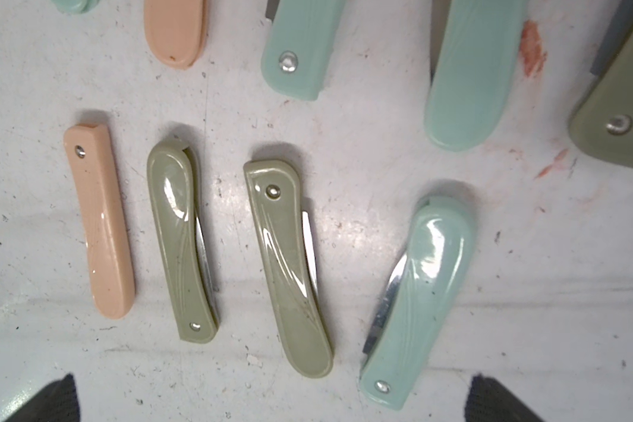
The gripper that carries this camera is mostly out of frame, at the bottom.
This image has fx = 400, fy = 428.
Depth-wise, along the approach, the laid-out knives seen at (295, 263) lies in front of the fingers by 69 mm.
